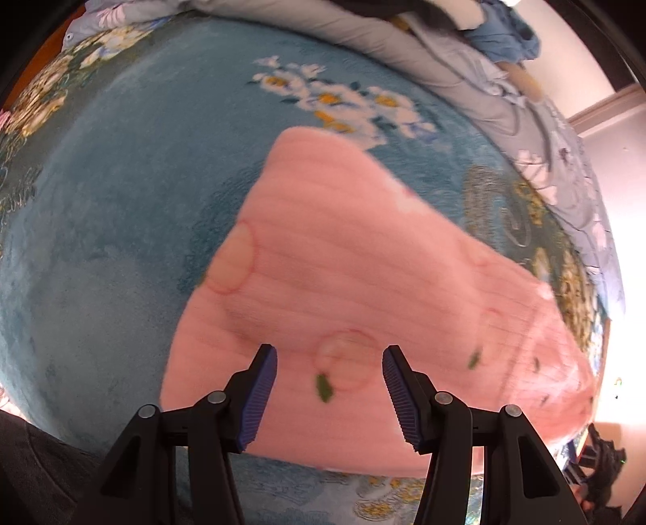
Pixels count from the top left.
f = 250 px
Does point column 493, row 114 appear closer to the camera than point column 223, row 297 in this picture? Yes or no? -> no
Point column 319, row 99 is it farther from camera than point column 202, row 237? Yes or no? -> yes
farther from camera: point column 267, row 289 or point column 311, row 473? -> point column 311, row 473
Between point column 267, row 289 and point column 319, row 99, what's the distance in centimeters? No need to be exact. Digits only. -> 24
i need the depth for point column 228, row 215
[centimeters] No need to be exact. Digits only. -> 19
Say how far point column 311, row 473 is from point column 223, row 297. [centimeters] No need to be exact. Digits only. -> 17
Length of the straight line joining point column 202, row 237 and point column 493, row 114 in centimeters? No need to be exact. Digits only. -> 44
